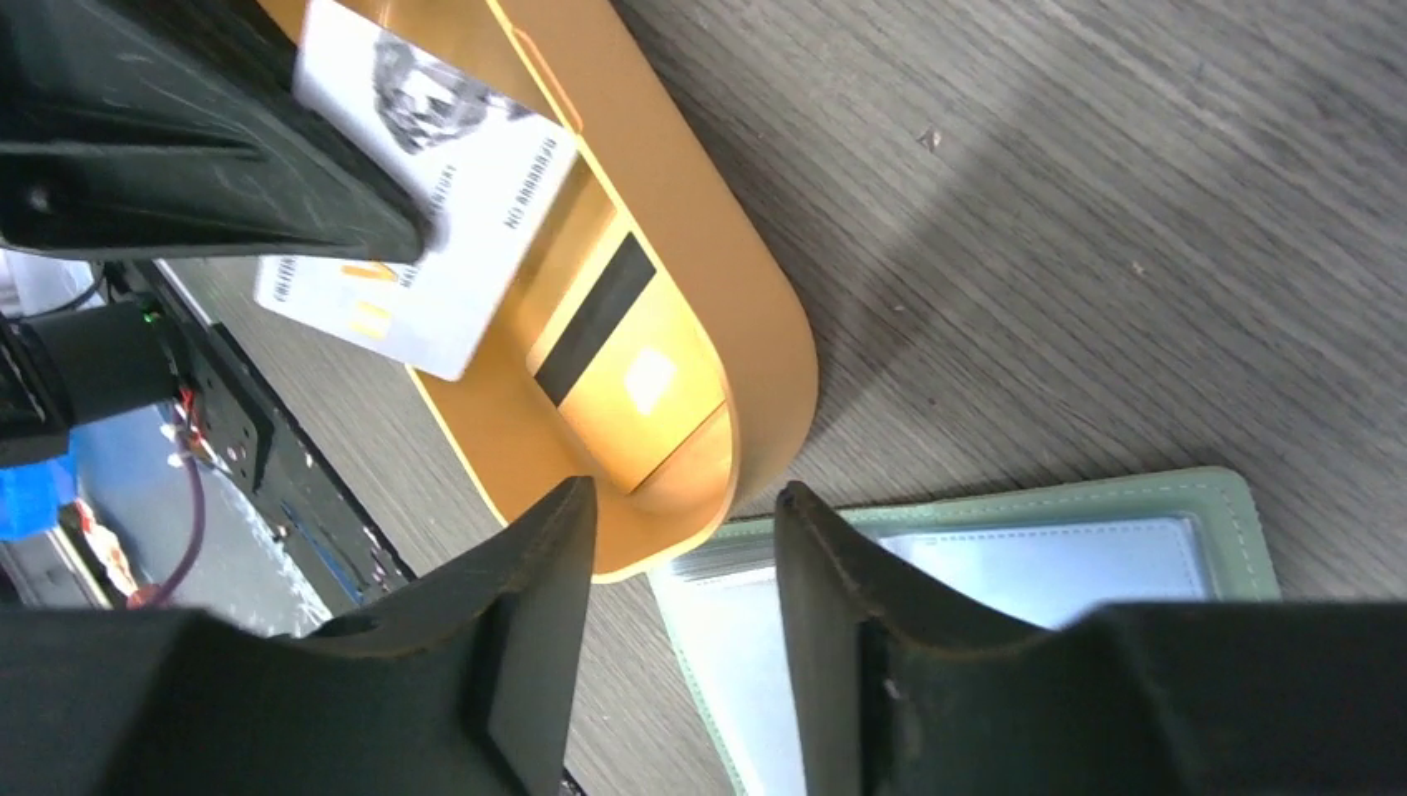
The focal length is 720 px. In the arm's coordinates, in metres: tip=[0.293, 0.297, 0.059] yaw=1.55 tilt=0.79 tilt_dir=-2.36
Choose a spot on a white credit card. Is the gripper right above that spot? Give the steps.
White credit card: at (467, 148)
Going straight down, the gripper lands at: (791, 424)
Offset right in the picture ≈ -0.052 m
Offset up in the picture ≈ 0.068 m
Picture right, in the arm's axes = (cos(yaw), sin(yaw)) = (cos(1.55), sin(1.55)) = (0.021, 1.000)
Picture up, in the arm's axes = (-sin(yaw), cos(yaw)) = (-1.000, 0.021)
Move = offset right × picture right + offset up × picture up = -0.052 × (0.021, 1.000) + 0.068 × (-1.000, 0.021) = (-0.069, -0.051) m
Target = tip + move = (0.293, 0.297) + (-0.069, -0.051) = (0.224, 0.246) m
Distance to move = √((-0.069)² + (-0.051)²) = 0.086 m
Lined up (within 0.02 m)? 0.086 ≥ 0.02, so no
